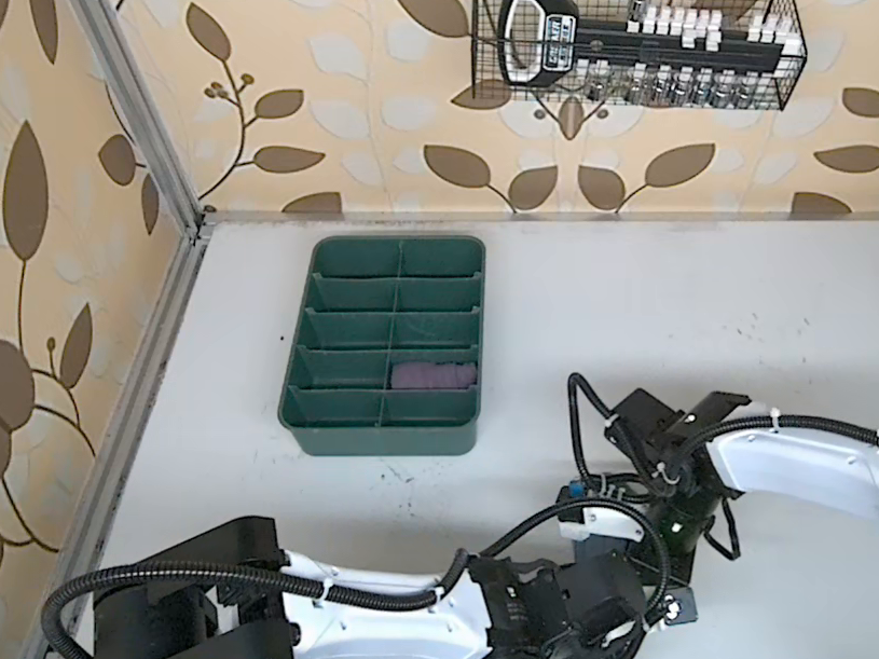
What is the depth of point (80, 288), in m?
0.99
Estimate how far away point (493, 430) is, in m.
1.00
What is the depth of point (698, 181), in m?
1.21
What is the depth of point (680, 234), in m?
1.22
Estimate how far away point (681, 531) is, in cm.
76.0
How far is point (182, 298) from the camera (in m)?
1.15
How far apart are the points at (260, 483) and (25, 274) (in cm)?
35.0
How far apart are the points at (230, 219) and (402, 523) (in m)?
0.59
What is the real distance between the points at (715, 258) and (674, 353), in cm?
21.1
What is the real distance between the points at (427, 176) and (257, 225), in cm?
27.5
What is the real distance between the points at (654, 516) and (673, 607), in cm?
9.8
